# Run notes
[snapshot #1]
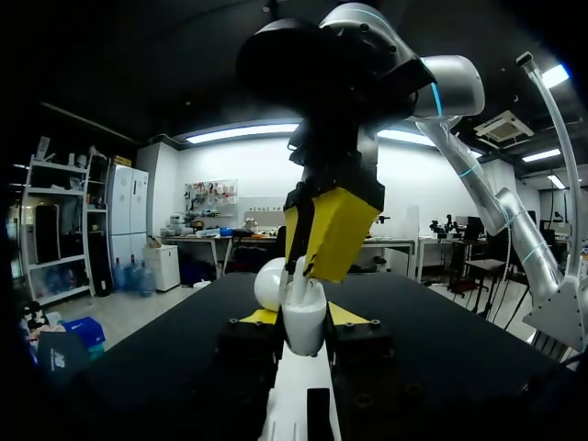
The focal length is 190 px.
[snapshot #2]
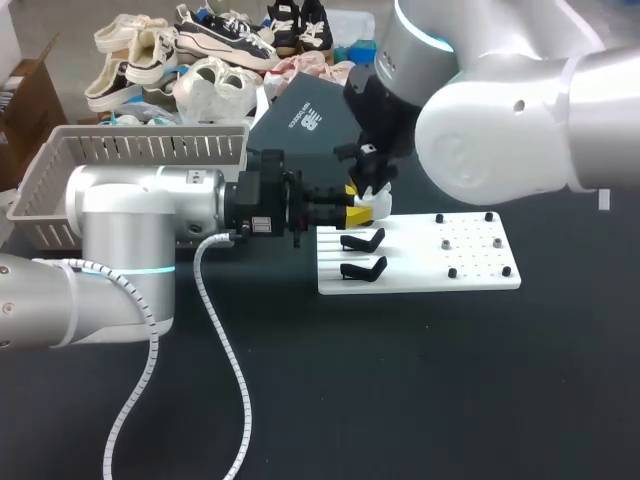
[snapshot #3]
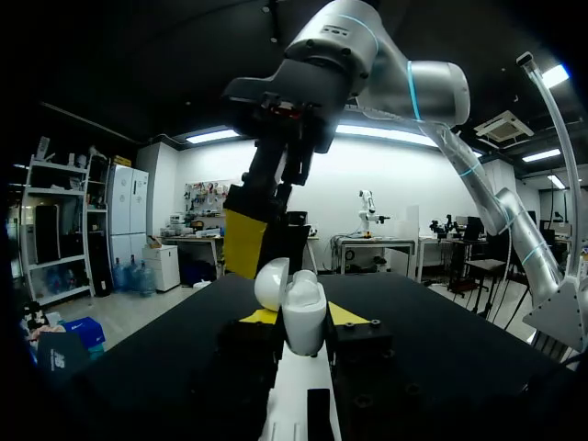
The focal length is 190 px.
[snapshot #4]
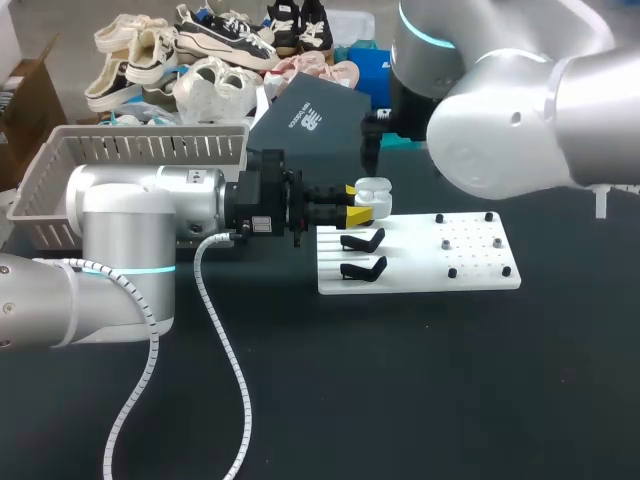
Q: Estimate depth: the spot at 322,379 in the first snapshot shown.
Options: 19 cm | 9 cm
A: 19 cm
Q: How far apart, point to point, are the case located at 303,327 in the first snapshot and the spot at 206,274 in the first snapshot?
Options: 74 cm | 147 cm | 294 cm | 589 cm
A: 294 cm
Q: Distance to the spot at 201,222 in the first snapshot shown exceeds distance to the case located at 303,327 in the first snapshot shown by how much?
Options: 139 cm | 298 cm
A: 298 cm
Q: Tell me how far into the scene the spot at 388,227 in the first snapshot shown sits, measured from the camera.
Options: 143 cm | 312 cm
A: 312 cm
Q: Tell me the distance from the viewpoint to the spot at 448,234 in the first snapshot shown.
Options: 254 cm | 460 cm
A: 254 cm
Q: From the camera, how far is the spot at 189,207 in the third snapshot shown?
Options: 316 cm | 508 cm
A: 316 cm
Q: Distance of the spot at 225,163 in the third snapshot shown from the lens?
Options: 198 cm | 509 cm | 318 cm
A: 318 cm
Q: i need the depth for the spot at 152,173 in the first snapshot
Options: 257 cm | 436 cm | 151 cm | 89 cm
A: 257 cm
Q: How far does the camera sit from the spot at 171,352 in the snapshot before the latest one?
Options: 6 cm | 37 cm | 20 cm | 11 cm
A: 20 cm
